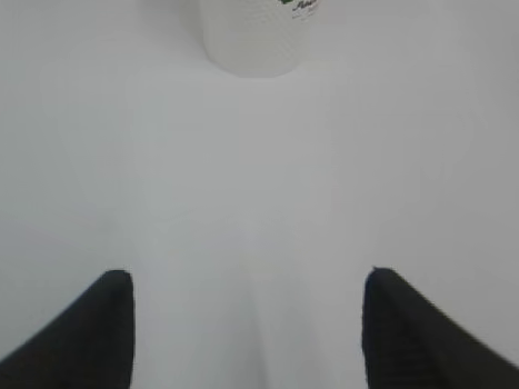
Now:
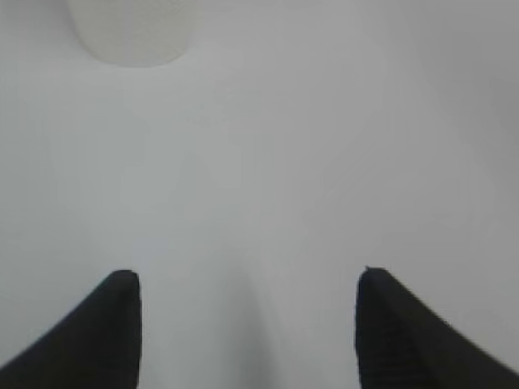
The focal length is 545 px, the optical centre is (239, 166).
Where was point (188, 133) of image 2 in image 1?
[294, 143]
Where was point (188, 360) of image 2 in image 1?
[286, 338]
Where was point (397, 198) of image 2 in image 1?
[482, 223]
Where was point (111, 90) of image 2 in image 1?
[229, 97]
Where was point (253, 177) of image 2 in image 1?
[350, 188]
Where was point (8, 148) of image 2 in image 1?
[143, 139]
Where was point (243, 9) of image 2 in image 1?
[350, 32]
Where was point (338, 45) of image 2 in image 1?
[437, 74]
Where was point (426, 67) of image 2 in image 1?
out of view
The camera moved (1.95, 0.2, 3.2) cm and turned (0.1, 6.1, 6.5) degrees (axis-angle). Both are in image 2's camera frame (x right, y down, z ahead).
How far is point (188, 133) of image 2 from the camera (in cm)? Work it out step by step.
Match in image 1: (294, 143)
Lens distortion: small
Without the rotation = (294, 143) rotated by (-0.1, -6.1, -6.5) degrees = (233, 141)
Disparity in x = 233 - 188 = 45 px
Pixels from centre = 233 - 239 = -6 px
Depth = (focal length * move right - pixels from centre * move ahead) / disparity = (545 * 1.95 - (-6) * 3.2) / 45 = (1062.75 - (-19.2)) / 45 = 1081.95 / 45 = 24.0 cm
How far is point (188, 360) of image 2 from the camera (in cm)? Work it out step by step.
Match in image 1: (286, 338)
Lens distortion: small
Without the rotation = (286, 338) rotated by (-0.1, -6.1, -6.5) degrees = (247, 335)
Disparity in x = 247 - 188 = 59 px
Pixels from centre = 247 - 239 = 8 px
Depth = (focal length * move right - pixels from centre * move ahead) / disparity = (545 * 1.95 - 8 * 3.2) / 59 = (1062.75 - 25.6) / 59 = 1037.15 / 59 = 17.6 cm
